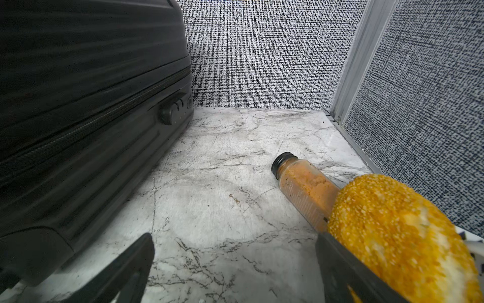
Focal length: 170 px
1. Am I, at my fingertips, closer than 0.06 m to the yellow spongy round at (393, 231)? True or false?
false
